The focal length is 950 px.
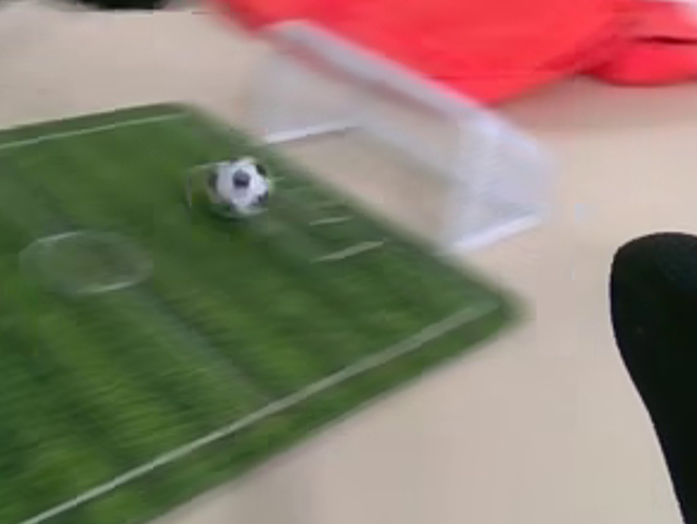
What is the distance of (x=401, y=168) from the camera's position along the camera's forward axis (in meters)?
0.422

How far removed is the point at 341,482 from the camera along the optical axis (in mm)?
239

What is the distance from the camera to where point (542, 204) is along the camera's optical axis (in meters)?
0.425

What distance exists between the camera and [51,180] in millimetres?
357

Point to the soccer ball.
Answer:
[238,183]

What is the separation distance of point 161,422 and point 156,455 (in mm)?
13

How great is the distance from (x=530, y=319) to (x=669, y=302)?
0.806ft

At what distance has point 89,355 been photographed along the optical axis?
10.35 inches

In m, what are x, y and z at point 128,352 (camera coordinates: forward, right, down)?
(0.268, -0.064, 0.026)

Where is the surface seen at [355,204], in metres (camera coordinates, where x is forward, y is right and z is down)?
(0.388, 0.002, -0.024)

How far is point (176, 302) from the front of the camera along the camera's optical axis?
0.298 metres

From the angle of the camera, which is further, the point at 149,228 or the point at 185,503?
the point at 149,228

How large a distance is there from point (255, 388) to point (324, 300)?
2.43 inches

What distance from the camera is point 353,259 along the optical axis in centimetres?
34.9

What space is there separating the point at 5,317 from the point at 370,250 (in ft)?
0.464

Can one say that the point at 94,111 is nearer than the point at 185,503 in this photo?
No

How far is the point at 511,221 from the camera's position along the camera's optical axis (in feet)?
1.310
